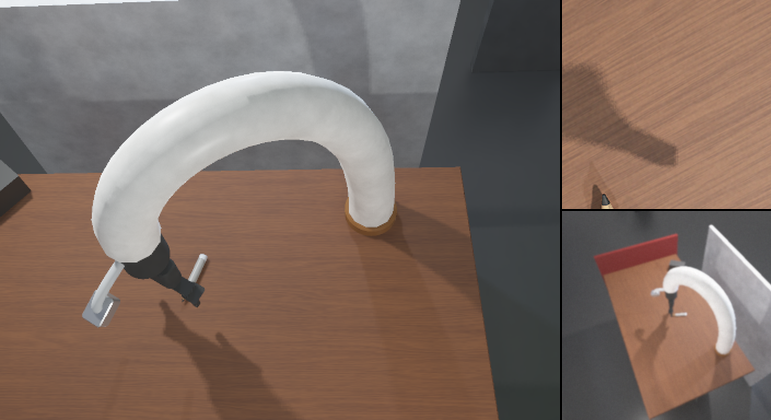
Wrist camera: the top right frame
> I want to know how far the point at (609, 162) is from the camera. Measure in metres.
around 0.191 m
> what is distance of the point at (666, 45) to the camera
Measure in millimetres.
around 179 mm
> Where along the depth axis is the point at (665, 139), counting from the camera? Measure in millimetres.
around 190 mm
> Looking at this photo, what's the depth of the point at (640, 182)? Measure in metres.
around 0.195 m
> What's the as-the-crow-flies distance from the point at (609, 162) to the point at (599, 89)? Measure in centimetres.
around 3.6 cm
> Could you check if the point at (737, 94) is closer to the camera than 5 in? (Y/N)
N
